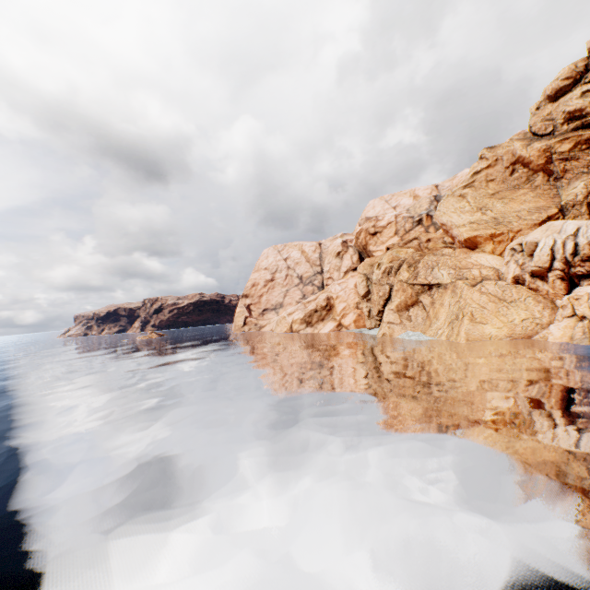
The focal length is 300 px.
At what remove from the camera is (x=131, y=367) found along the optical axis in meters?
39.3

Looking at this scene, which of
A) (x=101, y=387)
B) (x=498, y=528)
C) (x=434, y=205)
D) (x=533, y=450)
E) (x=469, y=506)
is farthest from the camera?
(x=434, y=205)

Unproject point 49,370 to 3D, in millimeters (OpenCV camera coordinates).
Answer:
(-36071, 11031, 43312)

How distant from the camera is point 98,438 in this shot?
53.3ft

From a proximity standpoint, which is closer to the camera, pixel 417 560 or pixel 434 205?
pixel 417 560

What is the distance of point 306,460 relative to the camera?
12062 mm

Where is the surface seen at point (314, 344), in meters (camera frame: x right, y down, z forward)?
(3.05, 7.59, 45.41)

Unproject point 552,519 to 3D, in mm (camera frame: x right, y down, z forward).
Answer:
(6977, 6079, 7988)

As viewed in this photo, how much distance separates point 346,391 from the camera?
20.7 meters

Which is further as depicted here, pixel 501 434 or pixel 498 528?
pixel 501 434

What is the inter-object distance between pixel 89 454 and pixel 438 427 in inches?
661

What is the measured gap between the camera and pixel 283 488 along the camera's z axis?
10.4 m

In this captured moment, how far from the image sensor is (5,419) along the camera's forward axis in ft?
69.7

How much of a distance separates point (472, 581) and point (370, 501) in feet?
10.6

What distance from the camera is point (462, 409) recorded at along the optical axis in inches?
618

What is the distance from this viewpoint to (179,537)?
8.53 m

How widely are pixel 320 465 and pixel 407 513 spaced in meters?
3.78

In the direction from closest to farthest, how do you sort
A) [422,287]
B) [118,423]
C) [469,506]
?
[469,506]
[118,423]
[422,287]

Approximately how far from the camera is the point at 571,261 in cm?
3409

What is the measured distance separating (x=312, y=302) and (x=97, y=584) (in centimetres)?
6538

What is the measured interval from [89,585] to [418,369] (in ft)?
77.1

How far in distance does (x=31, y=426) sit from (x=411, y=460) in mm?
23275
